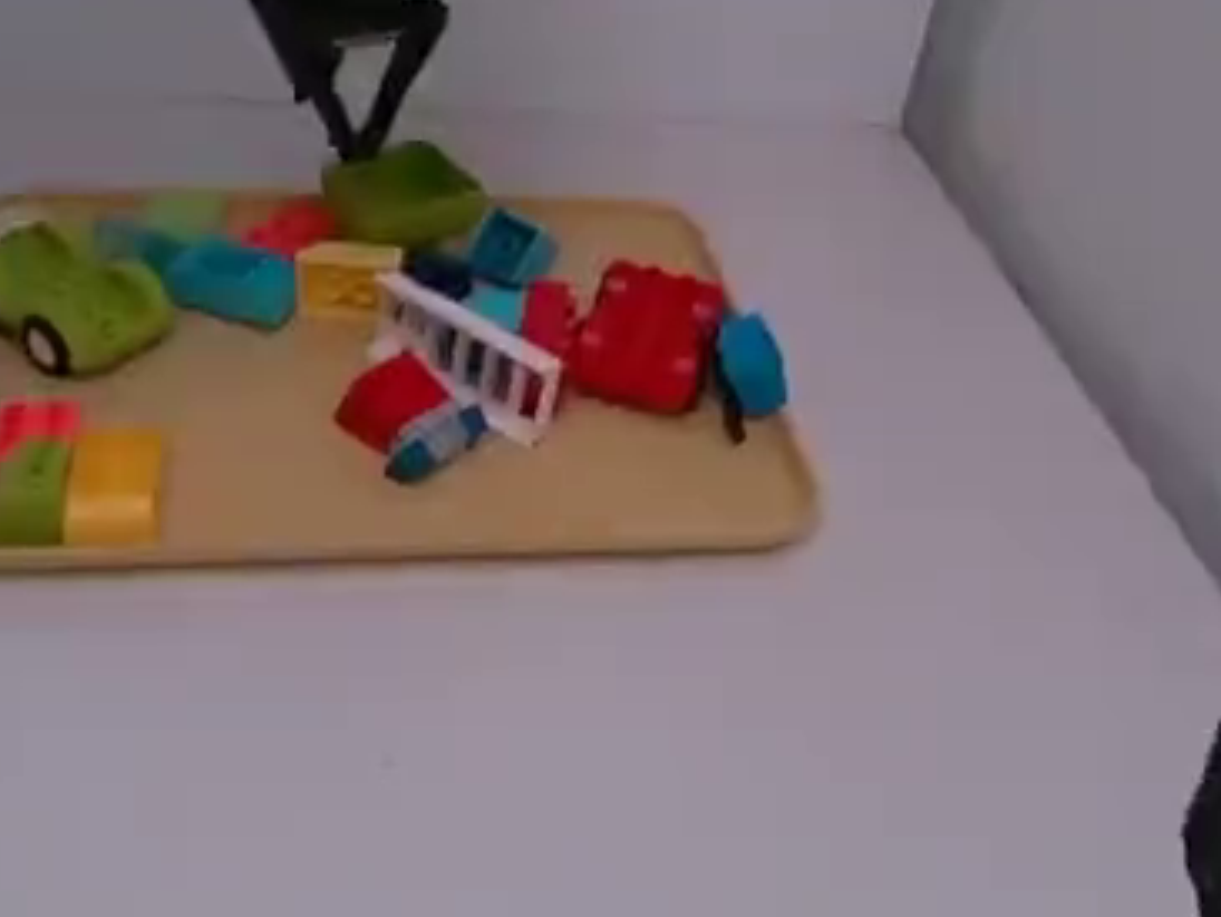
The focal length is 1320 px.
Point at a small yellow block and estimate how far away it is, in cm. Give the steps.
Position in the image: (112, 493)
Edge pixels: (69, 484), (159, 489)
Size in pixels = √((159 - 69)² + (489 - 484)²) = 90 px
True size ≈ 3.3 cm
Distance = focal length × true size / size in pixels = 1320 × 3.3 / 90 = 48.4 cm
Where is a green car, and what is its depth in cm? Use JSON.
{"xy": [81, 316], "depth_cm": 57.0}
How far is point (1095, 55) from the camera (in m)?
0.695
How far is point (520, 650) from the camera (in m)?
0.477
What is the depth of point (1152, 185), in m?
0.646
